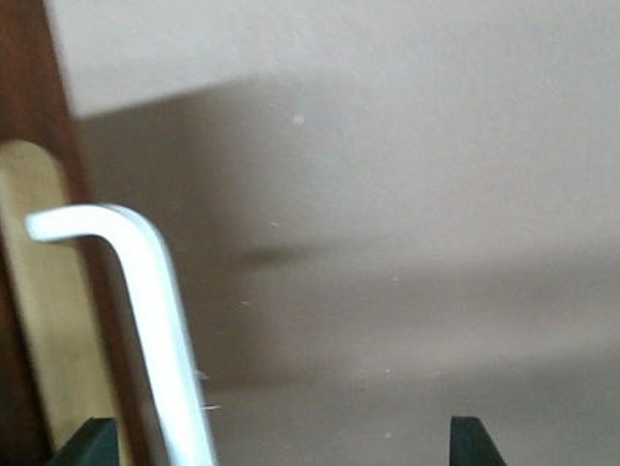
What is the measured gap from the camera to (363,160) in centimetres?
29.0

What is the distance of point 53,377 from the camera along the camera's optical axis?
15.4 cm

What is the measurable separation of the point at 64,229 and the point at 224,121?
6.16 inches

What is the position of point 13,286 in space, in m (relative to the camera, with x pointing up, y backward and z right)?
(-0.014, -0.150, -0.078)

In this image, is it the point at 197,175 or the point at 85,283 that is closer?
the point at 85,283

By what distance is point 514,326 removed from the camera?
0.288m

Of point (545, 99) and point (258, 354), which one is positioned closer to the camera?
point (545, 99)

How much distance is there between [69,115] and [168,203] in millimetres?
123

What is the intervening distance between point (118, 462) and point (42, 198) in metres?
0.077

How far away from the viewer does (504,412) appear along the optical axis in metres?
0.294

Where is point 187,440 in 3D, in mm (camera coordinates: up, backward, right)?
(-56, -154, -33)

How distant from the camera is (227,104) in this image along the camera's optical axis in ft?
0.977

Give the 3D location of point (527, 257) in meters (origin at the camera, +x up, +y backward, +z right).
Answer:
(-0.012, -0.283, 0.110)

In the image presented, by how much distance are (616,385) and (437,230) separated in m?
0.120

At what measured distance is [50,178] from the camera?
0.555 ft

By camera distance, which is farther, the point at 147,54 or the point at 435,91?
the point at 147,54

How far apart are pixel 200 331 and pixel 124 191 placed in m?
0.088

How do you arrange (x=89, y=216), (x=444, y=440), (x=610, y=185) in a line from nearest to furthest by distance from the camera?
(x=89, y=216) < (x=610, y=185) < (x=444, y=440)

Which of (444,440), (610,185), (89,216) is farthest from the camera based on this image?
(444,440)

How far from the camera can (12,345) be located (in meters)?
0.147

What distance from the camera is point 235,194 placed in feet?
0.995

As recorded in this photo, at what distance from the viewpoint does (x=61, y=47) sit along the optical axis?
309 mm

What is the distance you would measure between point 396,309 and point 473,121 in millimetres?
104
